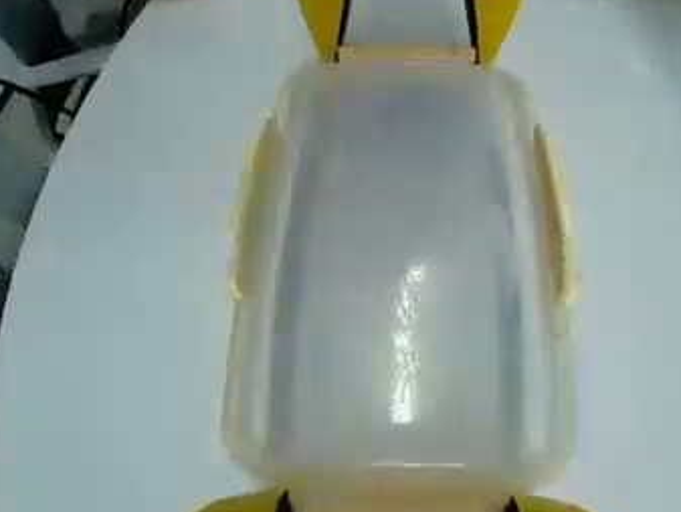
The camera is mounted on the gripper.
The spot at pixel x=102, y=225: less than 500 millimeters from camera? yes
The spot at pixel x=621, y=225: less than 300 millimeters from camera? yes
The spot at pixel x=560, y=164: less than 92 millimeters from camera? no
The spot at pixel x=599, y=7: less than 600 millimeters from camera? yes
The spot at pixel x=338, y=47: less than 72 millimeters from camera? no
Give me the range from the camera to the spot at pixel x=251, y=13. around 0.310 meters
